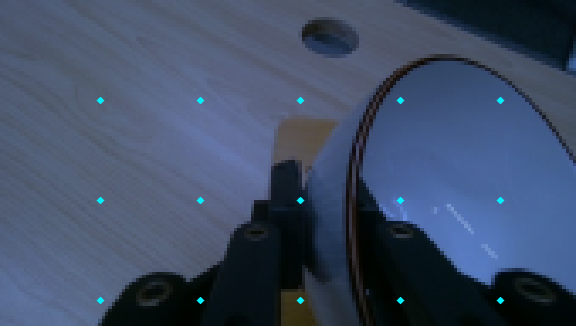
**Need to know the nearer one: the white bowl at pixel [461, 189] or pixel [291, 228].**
Pixel [291, 228] is closer to the camera.

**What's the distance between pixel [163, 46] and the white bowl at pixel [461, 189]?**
Roughly 22.8 centimetres in a straight line.

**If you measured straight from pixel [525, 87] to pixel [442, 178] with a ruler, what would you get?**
Straight line: 16.5 centimetres.

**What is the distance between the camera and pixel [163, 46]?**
23.2 centimetres.

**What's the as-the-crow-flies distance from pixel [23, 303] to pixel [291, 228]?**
Around 15.3 centimetres, point to point.

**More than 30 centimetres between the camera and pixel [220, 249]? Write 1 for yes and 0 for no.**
0

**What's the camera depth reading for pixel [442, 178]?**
13.8 centimetres.

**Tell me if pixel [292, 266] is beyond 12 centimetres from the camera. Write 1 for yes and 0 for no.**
0

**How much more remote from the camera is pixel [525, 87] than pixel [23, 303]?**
9.1 centimetres farther.

